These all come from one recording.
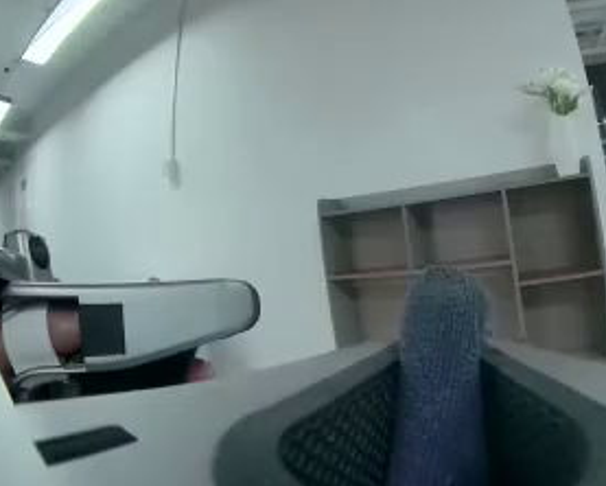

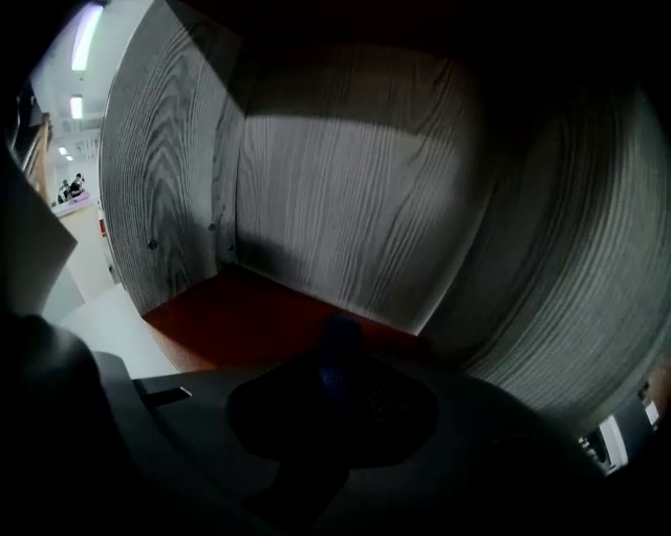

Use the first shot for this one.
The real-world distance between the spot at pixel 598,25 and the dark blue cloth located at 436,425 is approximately 3.29 m.
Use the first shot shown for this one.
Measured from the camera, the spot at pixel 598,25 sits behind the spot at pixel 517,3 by 0.82 m.
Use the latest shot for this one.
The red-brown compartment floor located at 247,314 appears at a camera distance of 0.13 m.
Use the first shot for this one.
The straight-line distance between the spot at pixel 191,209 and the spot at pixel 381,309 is 1.09 m.
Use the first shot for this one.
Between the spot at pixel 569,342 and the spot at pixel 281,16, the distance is 1.75 m.
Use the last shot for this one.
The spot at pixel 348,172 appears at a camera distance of 0.12 m.
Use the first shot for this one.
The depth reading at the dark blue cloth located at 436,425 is 0.09 m.
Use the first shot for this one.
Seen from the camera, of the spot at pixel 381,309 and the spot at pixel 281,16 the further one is the spot at pixel 281,16.
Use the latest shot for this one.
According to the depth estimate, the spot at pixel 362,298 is 0.16 m from the camera.
